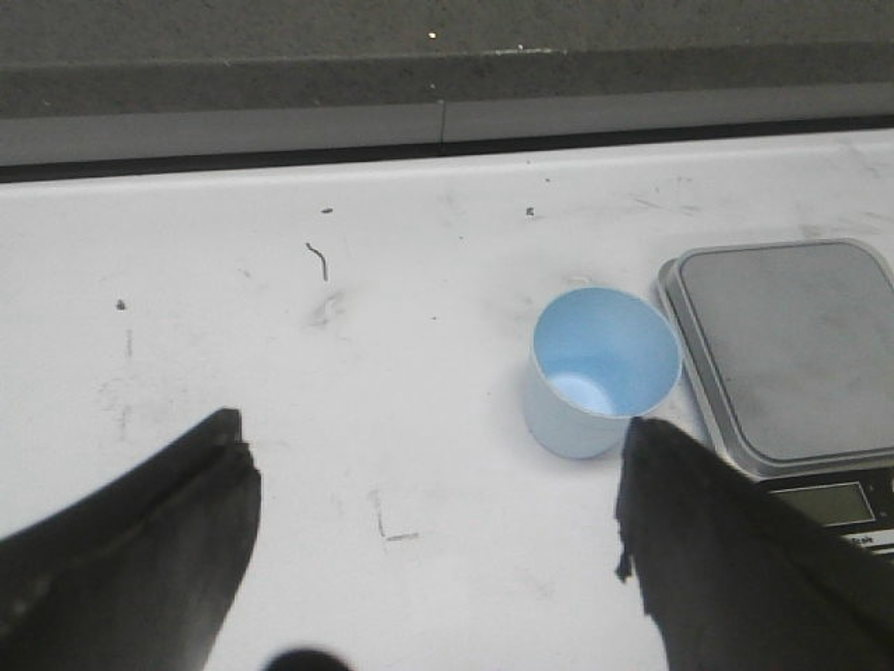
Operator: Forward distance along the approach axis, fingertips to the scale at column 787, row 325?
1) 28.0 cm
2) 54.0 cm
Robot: 1)
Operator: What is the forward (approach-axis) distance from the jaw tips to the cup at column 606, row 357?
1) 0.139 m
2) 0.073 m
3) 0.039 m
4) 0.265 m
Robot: 4)
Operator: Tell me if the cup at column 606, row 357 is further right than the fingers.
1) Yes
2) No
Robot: 1)
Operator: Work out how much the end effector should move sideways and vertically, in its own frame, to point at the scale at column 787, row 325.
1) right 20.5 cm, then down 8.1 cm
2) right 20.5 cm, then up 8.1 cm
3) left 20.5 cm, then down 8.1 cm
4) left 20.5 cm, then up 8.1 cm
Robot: 1)
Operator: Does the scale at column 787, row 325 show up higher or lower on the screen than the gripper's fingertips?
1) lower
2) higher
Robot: 2)
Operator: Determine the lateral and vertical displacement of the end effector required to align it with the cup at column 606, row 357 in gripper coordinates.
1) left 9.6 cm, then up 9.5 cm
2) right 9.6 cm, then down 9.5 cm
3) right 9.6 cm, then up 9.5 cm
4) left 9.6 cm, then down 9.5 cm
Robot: 2)
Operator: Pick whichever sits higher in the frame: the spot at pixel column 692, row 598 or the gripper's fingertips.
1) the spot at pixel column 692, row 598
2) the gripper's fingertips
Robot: 2)
